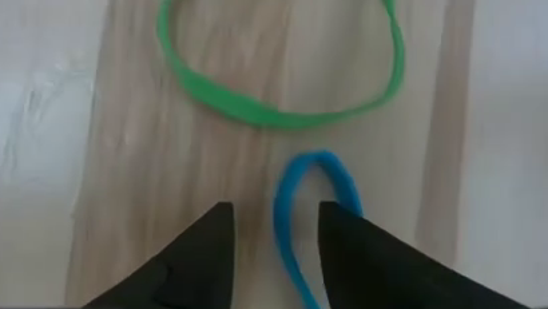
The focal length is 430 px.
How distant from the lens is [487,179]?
12.7 cm

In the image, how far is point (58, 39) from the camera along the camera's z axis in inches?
3.91

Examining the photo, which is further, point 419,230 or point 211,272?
point 419,230

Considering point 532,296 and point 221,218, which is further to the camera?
point 532,296

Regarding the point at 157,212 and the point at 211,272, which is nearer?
the point at 211,272

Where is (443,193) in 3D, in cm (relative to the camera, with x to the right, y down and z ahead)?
(4.7, 1.1, 12.4)

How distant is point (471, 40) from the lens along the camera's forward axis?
0.12 m

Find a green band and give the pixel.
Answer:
[277, 26]

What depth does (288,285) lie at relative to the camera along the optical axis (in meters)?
0.12

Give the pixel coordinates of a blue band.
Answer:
(298, 199)

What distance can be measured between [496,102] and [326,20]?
55 millimetres

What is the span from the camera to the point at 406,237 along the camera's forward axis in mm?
122

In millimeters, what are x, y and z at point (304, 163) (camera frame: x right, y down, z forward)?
(8, 2, 114)

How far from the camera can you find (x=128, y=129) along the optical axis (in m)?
0.10

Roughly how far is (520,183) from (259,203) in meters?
0.08

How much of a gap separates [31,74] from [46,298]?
54mm

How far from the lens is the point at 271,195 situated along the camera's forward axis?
11.3 cm

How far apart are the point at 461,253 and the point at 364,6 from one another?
7.4 cm

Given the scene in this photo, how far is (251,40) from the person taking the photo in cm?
11.0
